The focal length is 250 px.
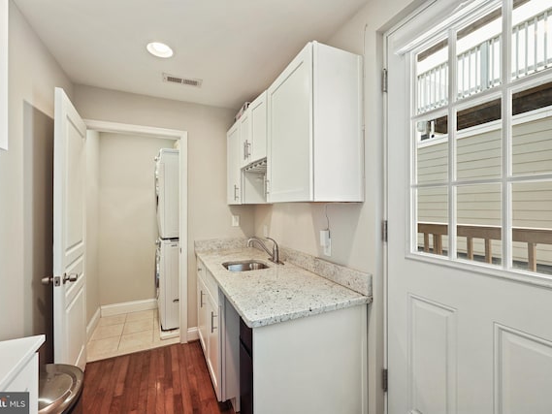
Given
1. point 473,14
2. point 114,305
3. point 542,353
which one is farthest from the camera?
point 114,305

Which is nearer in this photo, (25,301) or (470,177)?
(470,177)

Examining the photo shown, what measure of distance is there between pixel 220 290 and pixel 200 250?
1018 mm

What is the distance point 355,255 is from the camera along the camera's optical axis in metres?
1.46

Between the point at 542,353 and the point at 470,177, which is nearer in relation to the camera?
the point at 542,353

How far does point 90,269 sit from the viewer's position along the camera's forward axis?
2729mm

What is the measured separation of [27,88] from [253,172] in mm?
1571

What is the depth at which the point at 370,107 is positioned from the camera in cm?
135

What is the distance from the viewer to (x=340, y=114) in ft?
4.44

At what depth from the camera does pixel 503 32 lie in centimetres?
90

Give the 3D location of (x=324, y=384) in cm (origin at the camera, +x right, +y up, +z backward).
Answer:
(24, -88, -125)

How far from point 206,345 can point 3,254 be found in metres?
1.50

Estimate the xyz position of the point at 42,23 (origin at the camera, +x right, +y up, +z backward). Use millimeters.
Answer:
(-1372, 1075, -1459)

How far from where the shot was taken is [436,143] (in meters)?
1.13

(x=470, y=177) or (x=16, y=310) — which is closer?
(x=470, y=177)

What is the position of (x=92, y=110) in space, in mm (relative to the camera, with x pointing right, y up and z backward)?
(-1640, 867, -2230)

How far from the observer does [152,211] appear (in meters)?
3.43

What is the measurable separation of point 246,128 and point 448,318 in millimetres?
1847

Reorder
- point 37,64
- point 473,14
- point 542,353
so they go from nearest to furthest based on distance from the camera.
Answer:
point 542,353 → point 473,14 → point 37,64

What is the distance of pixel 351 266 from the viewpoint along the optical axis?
1.48m

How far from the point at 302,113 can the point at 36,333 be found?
2.01 metres

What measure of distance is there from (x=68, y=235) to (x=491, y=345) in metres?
2.25

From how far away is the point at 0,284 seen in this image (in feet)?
3.84
